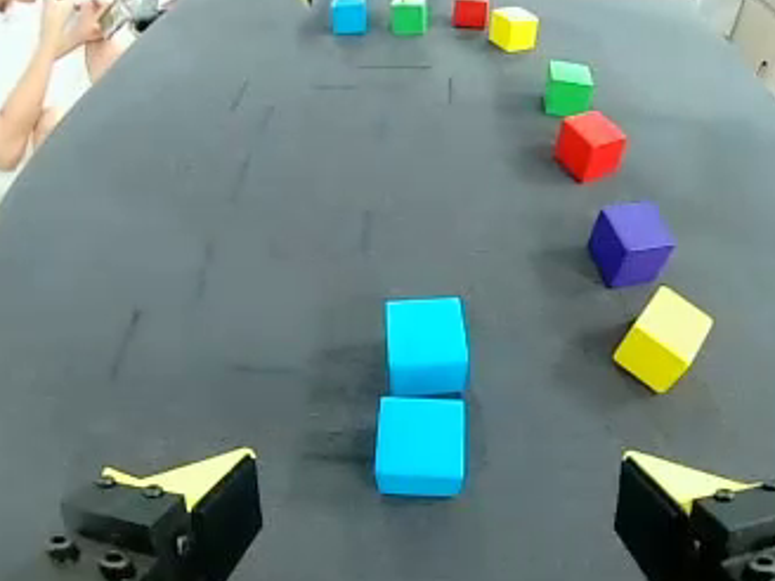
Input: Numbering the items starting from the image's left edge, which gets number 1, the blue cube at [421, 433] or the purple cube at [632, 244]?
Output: the blue cube
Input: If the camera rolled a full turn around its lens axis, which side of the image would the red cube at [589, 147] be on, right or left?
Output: right
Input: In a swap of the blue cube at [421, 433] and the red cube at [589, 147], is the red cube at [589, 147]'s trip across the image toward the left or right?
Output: left
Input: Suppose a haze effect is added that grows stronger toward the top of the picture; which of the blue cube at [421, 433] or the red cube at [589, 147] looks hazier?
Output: the red cube
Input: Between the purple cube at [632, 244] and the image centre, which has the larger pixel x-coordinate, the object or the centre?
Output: the object
